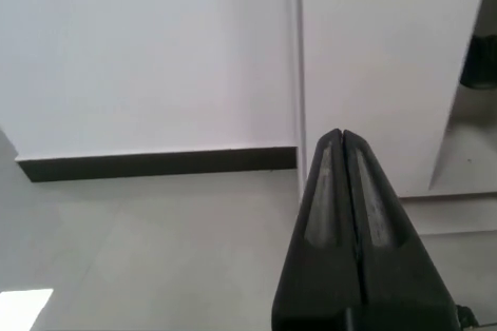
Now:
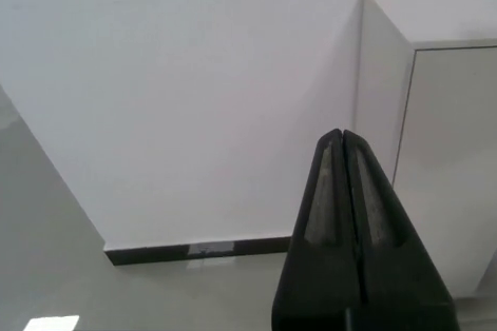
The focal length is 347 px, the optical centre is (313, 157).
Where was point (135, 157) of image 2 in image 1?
[39, 27]
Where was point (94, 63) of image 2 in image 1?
out of view
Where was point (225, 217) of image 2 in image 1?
[154, 120]
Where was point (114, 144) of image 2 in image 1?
[10, 6]
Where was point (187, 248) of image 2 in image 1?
[114, 162]
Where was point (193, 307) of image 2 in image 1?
[112, 220]
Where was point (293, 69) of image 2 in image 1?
out of view
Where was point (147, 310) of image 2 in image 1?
[58, 224]
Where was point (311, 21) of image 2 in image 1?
out of view
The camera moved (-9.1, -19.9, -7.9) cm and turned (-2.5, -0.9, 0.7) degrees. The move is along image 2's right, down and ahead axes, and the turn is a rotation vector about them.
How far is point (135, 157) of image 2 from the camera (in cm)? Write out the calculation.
In image 1: (39, 27)
Lens distortion: small
With the camera's turn undone = (39, 27) rotated by (2.5, 0.9, -0.7) degrees = (41, 15)
Disparity in y = 15 − 157 = -142 px
Pixels from centre = 15 − 157 = -142 px
Depth = (focal length × move down − pixels from centre × move ahead) / disparity = (347 × (-19.9) − (-142) × (-7.9)) / (-142) = (-6905.3 − 1121.8) / (-142) = -8027.1 / (-142) = 56.5 cm
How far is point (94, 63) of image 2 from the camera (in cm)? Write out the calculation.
In image 1: out of view, so can't triangulate
Estimated depth ≈ 45.3 cm
